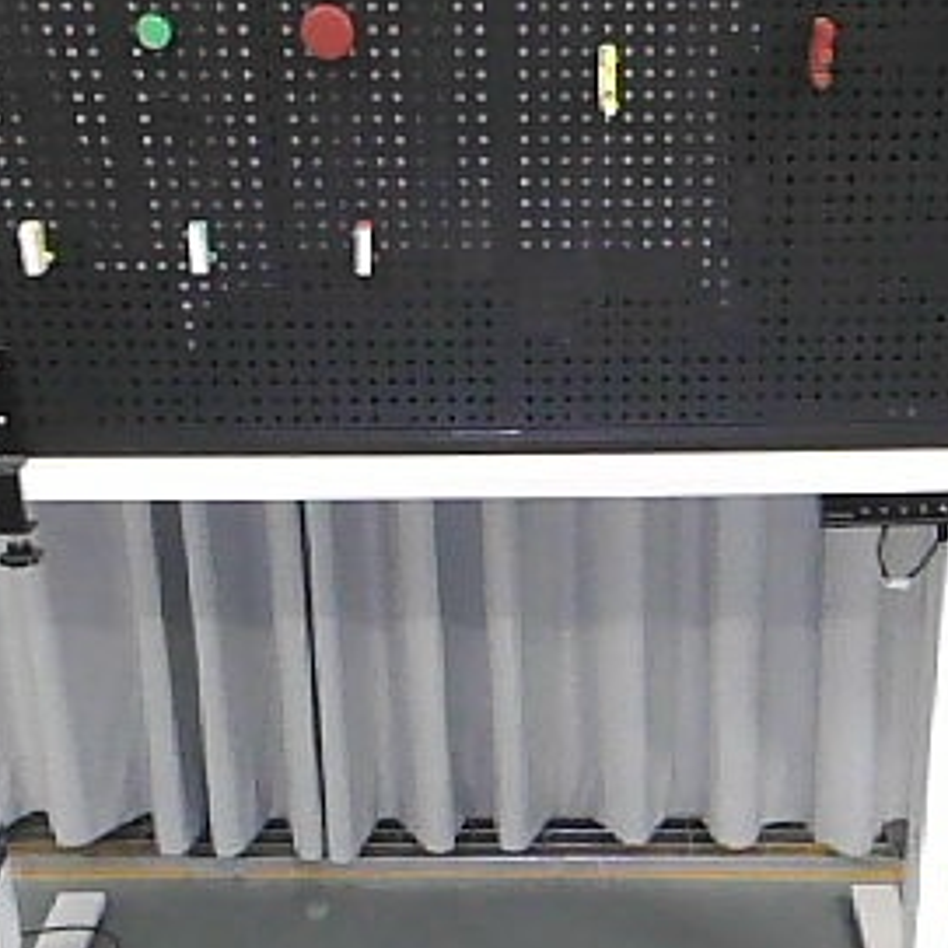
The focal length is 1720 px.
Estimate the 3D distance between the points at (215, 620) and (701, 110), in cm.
114.1
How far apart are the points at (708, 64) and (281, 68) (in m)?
0.319
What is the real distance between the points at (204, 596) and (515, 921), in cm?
58.7
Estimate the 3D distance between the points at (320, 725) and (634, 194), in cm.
113.4
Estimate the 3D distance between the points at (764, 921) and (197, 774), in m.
0.793
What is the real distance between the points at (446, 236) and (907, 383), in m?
0.385
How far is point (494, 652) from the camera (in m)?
2.278
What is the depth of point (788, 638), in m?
2.323
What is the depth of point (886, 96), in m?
1.308
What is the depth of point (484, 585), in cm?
227.6
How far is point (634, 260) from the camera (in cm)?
135.4
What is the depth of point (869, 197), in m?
1.345
